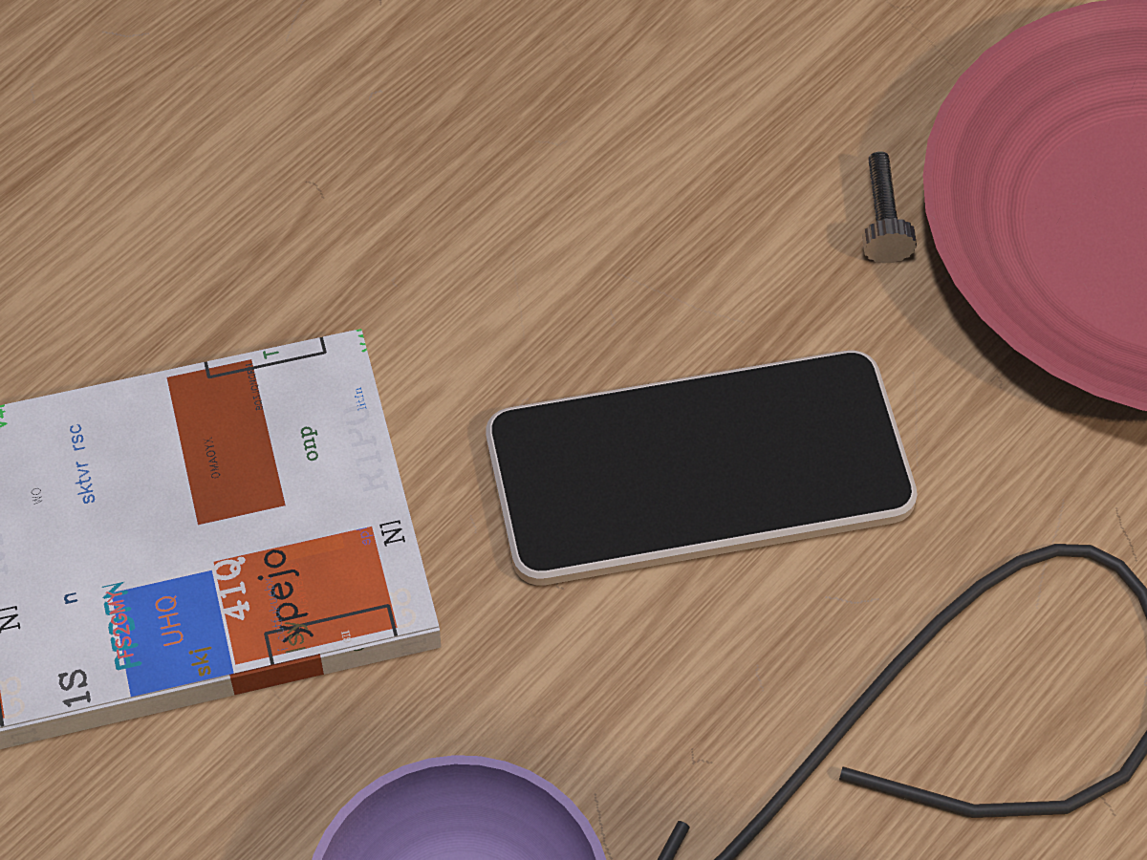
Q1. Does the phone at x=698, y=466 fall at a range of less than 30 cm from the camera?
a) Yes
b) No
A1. b

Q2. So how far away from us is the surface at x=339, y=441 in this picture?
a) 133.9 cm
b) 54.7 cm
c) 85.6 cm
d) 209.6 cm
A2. c

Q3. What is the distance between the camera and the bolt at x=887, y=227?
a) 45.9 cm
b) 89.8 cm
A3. b

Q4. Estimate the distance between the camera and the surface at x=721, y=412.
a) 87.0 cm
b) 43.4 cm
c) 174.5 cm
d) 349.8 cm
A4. a

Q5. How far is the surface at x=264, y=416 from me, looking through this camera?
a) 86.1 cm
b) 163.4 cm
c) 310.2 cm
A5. a

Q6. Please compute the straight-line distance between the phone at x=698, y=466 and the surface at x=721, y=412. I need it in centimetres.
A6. 2.4 cm

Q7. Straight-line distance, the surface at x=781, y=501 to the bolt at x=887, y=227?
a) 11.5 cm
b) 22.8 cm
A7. a

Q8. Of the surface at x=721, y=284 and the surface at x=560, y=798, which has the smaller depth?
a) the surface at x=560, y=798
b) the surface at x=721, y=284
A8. a

